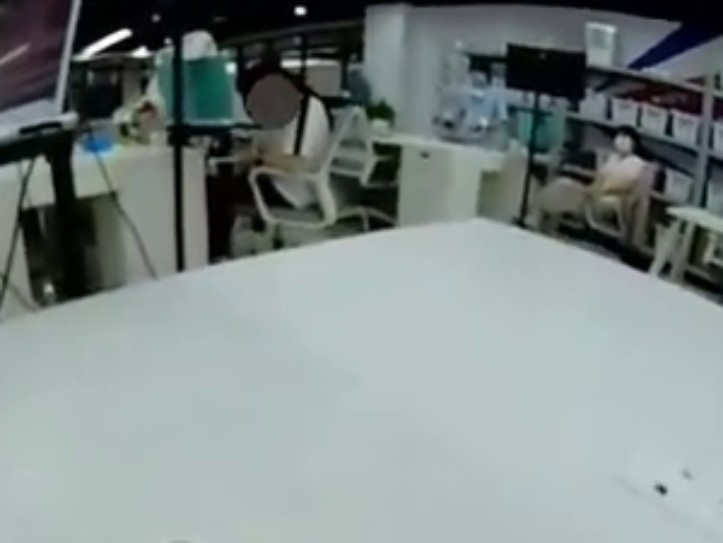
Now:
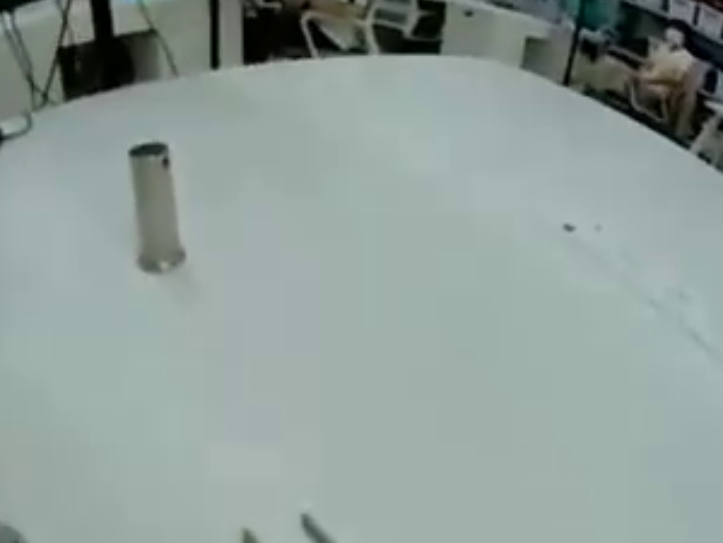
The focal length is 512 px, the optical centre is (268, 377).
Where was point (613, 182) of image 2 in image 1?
[663, 380]
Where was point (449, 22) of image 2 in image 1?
[405, 166]
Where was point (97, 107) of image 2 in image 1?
[53, 324]
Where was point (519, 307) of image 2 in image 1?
out of view
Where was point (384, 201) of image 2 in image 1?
[464, 505]
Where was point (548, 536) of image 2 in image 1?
out of view
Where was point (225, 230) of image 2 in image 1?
out of view
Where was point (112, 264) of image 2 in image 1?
out of view
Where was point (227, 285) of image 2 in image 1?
out of view
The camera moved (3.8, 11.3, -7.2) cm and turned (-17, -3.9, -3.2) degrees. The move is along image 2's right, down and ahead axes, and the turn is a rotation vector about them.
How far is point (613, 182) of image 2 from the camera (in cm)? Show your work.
Match in image 1: (663, 380)
Lens distortion: too large to triangulate
Depth by eye: about 39.2 cm
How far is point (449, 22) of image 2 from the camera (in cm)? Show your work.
Match in image 1: (405, 166)
Lens distortion: too large to triangulate
Depth by eye: about 260.5 cm
